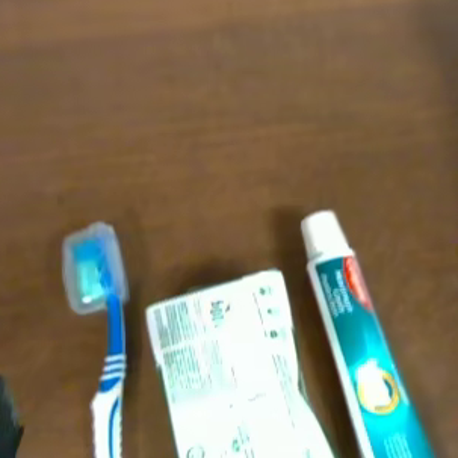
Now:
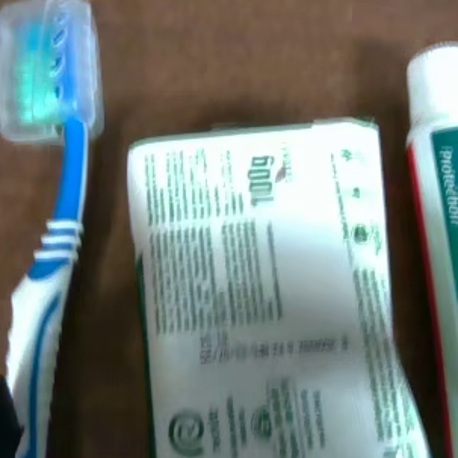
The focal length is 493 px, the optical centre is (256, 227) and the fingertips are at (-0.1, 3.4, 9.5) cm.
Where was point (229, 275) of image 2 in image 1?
[207, 369]
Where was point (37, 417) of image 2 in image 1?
out of view
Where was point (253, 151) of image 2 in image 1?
[211, 299]
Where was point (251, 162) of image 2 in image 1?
[211, 305]
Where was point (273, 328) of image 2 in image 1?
[233, 393]
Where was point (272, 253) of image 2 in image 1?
[228, 352]
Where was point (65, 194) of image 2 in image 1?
[113, 340]
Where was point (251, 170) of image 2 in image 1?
[211, 309]
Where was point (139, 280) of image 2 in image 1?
[161, 379]
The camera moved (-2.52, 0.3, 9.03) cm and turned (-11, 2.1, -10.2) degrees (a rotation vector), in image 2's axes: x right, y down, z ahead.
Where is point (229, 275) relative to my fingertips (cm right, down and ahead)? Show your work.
In image 1: (207, 369)
Lens distortion: small
With the camera's turn undone = (207, 369) rotated by (11, -2.1, 10.2) degrees = (175, 260)
Disparity in x = 175 − 229 = -54 px
Pixels from centre = 175 − 256 = -81 px
Depth = (focal length × move right − pixels from centre × move ahead) / disparity = (493 × (-2.52) − (-81) × 9.03) / (-54) = (-1242.36 − (-731.43)) / (-54) = -510.93 / (-54) = 9.5 cm
Right of the camera = (x − centre x) × depth / focal length = (229 − 256) × 9.5 / 493 = -0.5 cm
Down from the camera = (y − centre y) × depth / focal length = (275 − 227) × 9.5 / 493 = 0.9 cm
Offset = (right, down, depth) − fingertips = (-0.5, 0.9, 9.5) − (-0.1, 3.4, 9.5) = (-0.4, -2.5, 0.0) cm
Would closing now pinch that exact spot? no
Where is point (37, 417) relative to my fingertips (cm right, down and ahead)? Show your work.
In image 1: out of view, so can't triangulate
Depth ≈ 10.3 cm
Right of the camera = (x − centre x) × depth / focal length = (37 − 256) × 10.3 / 493 = -4.6 cm
Down from the camera = (y − centre y) × depth / focal length = (417 − 227) × 10.3 / 493 = 4.0 cm
Offset = (right, down, depth) − fingertips = (-4.6, 4.0, 10.3) − (-0.1, 3.4, 9.5) = (-4.5, 0.6, 0.8) cm
Would closing now pinch that exact spot? maybe
